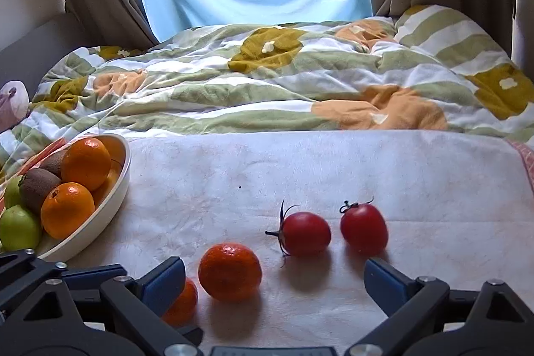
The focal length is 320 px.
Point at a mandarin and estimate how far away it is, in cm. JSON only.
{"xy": [228, 272], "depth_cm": 18.5}
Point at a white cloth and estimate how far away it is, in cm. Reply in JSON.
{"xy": [456, 200], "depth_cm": 21.7}
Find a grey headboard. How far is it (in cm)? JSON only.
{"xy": [29, 57], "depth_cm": 105.9}
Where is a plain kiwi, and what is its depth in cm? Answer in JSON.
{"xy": [38, 181], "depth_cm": 26.2}
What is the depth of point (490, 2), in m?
0.86
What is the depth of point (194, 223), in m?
0.26
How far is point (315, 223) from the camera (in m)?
0.20
